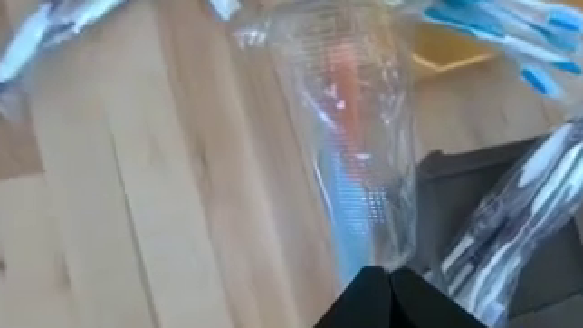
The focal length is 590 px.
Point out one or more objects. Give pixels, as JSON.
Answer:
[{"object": "wrapped toothbrush", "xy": [350, 135]}]

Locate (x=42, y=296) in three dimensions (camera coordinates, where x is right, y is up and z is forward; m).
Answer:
(-0.145, -0.078, 0.351)

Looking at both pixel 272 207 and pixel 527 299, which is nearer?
pixel 272 207

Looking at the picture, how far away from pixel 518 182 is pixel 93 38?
307 mm

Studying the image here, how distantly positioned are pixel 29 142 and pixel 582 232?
0.421m

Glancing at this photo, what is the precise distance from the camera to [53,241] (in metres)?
0.361

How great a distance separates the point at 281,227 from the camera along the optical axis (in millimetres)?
402

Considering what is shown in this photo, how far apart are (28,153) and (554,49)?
0.353 m

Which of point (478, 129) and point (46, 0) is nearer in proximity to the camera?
point (46, 0)

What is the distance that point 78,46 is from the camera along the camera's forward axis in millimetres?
393

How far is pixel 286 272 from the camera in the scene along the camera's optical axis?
0.396m

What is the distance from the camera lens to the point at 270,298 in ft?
1.274

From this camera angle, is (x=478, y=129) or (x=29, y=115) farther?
(x=478, y=129)

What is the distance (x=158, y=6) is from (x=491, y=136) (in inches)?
10.75

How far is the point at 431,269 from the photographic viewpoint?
1.364 feet

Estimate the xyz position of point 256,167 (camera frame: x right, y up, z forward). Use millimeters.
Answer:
(-23, -3, 408)

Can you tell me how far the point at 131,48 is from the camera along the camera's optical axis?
40.3 centimetres

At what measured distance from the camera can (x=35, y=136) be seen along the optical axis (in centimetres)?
37.2
